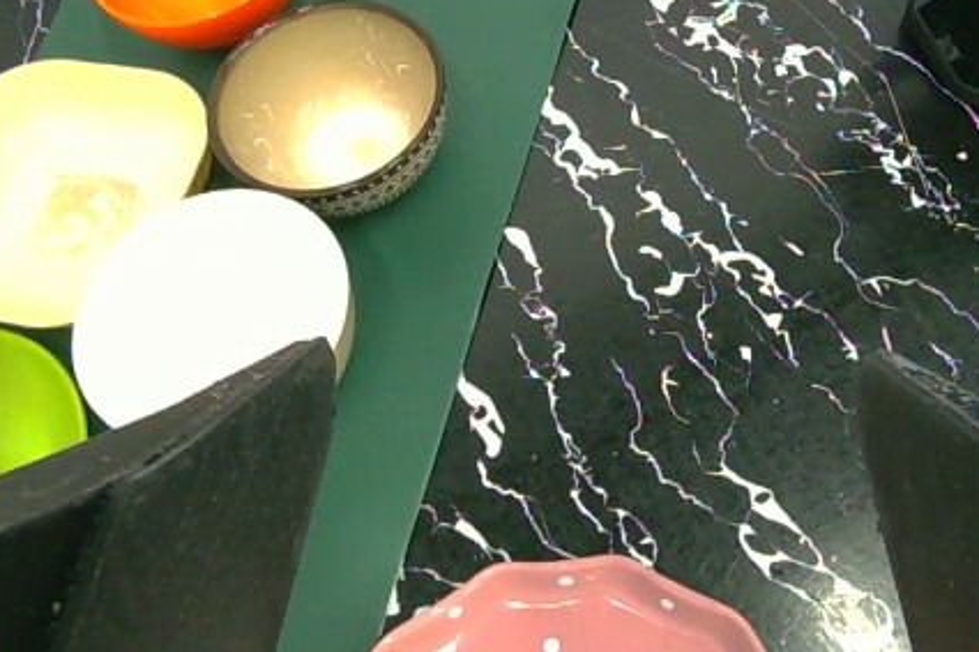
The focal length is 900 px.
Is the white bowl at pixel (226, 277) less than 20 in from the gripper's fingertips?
Yep
